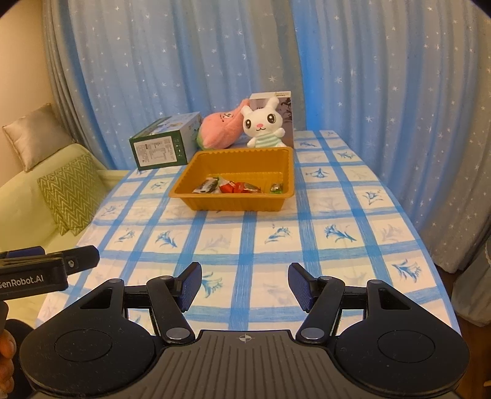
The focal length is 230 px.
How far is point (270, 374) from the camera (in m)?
0.042
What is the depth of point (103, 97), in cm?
112.1
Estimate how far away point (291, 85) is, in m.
0.803
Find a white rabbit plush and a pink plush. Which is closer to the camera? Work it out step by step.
White rabbit plush: pixel (261, 123), depth ≈ 65.3 cm
Pink plush: pixel (220, 129), depth ≈ 75.2 cm
Comparison: 65.3 < 75.2
Answer: white rabbit plush
